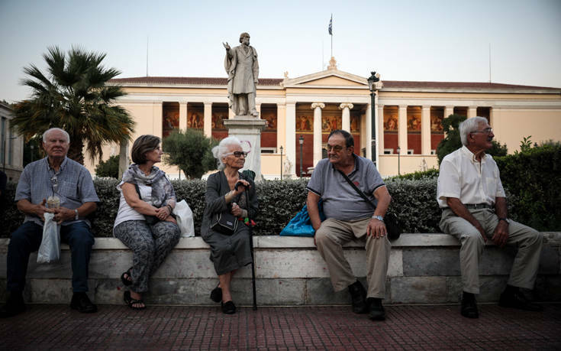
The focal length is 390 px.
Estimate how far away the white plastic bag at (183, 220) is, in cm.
382.8
